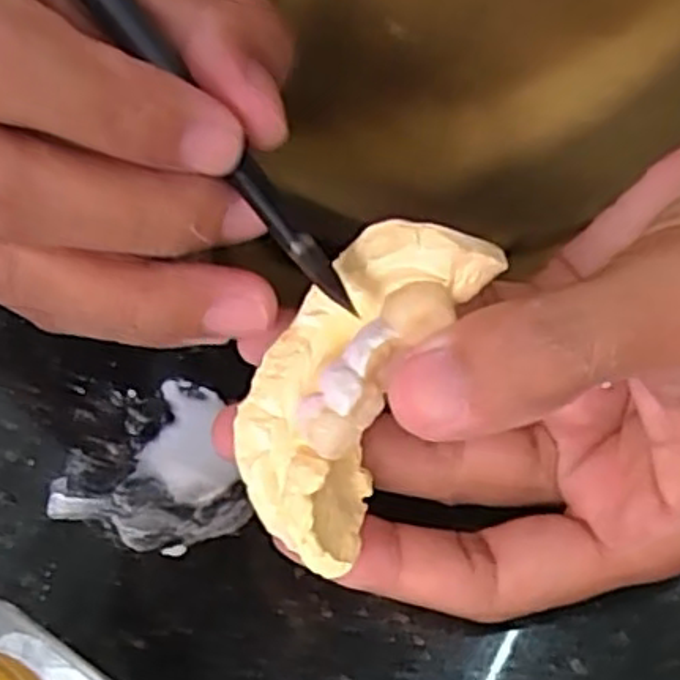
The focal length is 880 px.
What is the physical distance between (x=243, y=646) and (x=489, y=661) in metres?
0.052

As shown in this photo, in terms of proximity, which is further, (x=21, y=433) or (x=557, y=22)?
(x=557, y=22)

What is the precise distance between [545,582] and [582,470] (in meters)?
0.025

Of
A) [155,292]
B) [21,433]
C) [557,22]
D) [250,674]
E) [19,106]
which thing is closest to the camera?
[19,106]

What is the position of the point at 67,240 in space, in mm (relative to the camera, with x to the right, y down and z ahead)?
(-48, -17, 151)

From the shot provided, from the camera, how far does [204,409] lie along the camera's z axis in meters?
0.213

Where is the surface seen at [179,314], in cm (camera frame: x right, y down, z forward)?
(-3.0, -0.5, 16.0)

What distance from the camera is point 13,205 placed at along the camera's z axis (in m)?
0.144

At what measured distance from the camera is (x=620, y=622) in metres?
0.193

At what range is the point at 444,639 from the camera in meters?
0.189

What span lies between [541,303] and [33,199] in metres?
0.086

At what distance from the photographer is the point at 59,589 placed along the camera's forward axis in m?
0.191

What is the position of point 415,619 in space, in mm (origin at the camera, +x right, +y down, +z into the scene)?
(16, 60, 191)

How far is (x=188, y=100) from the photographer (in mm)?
147

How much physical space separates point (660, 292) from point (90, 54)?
0.331ft

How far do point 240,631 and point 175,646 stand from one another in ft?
0.046

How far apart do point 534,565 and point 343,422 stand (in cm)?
5.7

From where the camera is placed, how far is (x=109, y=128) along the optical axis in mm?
143

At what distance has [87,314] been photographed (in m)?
0.160

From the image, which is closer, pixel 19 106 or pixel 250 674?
pixel 19 106

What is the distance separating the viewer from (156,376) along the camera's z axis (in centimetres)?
21.7

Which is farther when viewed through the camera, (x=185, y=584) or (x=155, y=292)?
(x=185, y=584)

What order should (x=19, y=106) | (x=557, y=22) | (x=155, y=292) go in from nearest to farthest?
1. (x=19, y=106)
2. (x=155, y=292)
3. (x=557, y=22)
